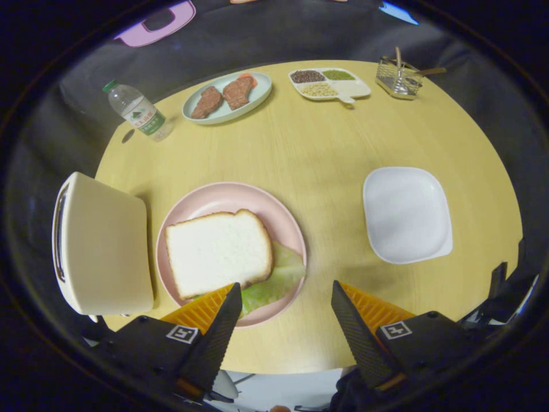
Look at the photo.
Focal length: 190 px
1. From where this photo was taken, how far away is the surface at (x=398, y=255)?
1: 18.5 centimeters 2: 36.1 centimeters
1
2. The greens seen at (x=278, y=280) closer than 40 centimeters to the lens?
1: Yes 2: No
1
3. Between the bread slice seen at (x=218, y=252) and the pink plate seen at (x=215, y=197), what's closest to the camera?
1: the bread slice 2: the pink plate
1
4. Which has the lower depth value, the surface at (x=238, y=151) or the surface at (x=209, y=291)?
1: the surface at (x=209, y=291) 2: the surface at (x=238, y=151)
1
